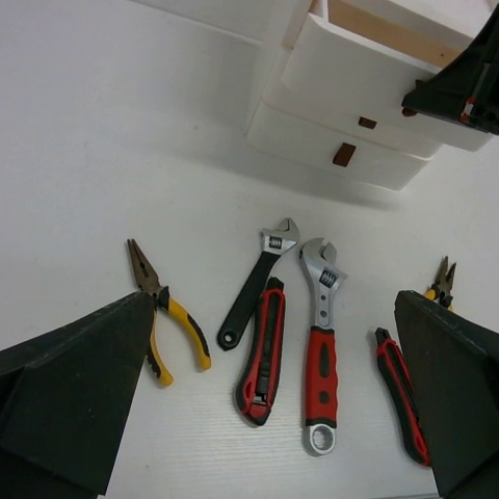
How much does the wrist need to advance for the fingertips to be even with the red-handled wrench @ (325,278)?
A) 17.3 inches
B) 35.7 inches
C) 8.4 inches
C)
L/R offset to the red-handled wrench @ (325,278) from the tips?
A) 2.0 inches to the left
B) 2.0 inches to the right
B)
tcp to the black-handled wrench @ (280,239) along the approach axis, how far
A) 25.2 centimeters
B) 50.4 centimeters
A)
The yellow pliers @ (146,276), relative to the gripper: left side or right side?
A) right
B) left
B)
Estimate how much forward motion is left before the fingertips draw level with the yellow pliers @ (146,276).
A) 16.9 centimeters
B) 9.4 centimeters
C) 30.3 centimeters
A)
